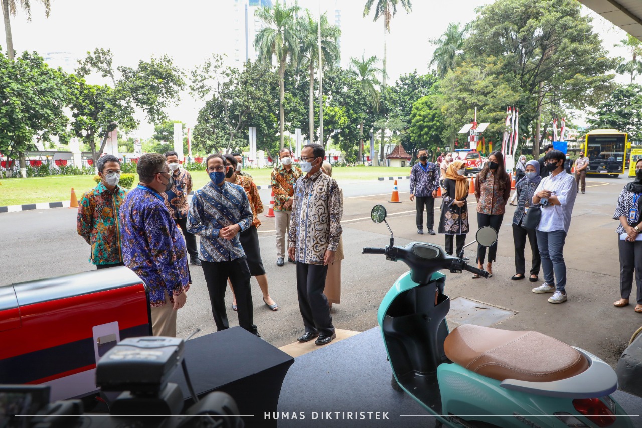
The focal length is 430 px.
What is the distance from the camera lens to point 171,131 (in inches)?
2395

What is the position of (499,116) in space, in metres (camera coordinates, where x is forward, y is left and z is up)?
(29.19, -12.10, 6.58)

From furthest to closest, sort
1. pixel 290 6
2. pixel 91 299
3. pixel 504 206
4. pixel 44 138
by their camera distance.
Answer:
1. pixel 290 6
2. pixel 44 138
3. pixel 504 206
4. pixel 91 299

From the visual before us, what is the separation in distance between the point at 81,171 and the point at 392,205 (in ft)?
79.2

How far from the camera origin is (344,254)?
24.5 ft

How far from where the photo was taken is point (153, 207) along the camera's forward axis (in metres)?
2.83

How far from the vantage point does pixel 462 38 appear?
42.1 metres

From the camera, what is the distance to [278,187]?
21.6 ft

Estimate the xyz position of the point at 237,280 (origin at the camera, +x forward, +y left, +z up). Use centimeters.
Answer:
(378, 73, -59)

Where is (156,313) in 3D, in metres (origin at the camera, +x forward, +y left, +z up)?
(2.96, 1.13, -0.68)

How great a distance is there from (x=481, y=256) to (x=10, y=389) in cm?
557

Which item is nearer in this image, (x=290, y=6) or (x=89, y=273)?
(x=89, y=273)

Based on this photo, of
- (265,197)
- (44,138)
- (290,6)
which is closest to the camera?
(265,197)

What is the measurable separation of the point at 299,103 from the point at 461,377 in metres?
40.1

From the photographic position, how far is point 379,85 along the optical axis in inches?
1777

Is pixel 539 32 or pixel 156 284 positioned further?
pixel 539 32

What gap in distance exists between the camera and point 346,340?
3.87m

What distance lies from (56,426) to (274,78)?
3869 centimetres

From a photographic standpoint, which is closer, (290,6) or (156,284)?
(156,284)

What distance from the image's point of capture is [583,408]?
181cm

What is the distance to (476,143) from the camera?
27828 mm

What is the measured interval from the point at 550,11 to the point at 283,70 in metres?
19.9

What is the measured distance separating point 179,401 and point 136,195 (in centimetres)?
202
